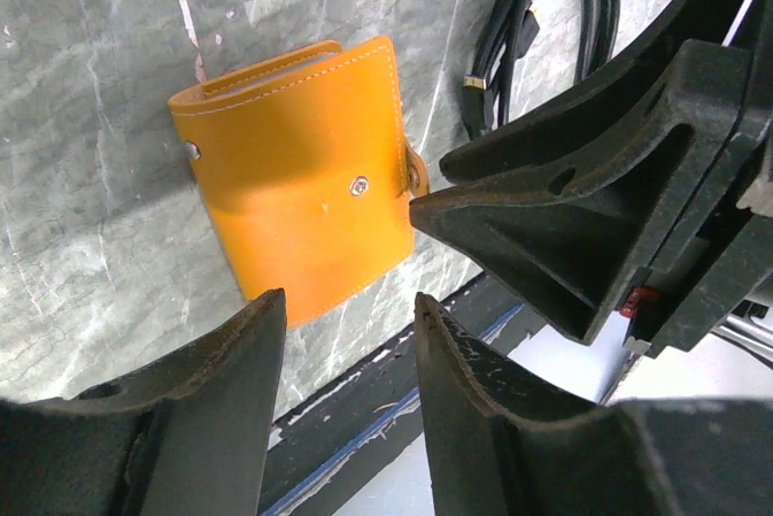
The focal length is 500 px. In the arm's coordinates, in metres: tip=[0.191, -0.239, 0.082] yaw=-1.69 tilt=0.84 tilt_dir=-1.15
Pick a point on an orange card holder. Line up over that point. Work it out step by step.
Orange card holder: at (308, 170)
Where the gripper would land: (254, 239)
Gap right in the image ≈ 0.018 m
Gap up in the image ≈ 0.025 m
Image right, in the arm's axes = (cos(yaw), sin(yaw)) = (cos(-1.69), sin(-1.69)) = (-0.119, -0.993)
Image up, in the arm's axes = (-sin(yaw), cos(yaw)) = (0.993, -0.119)
Move = gap right × image right + gap up × image up = 0.018 × (-0.119, -0.993) + 0.025 × (0.993, -0.119) = (0.023, -0.021) m
Goal = tip + move = (0.191, -0.239) + (0.023, -0.021) = (0.214, -0.260) m
Length of the move = √(0.023² + (-0.021)²) = 0.031 m
Already lined up (within 0.02 m)? 0.031 ≥ 0.02, so no
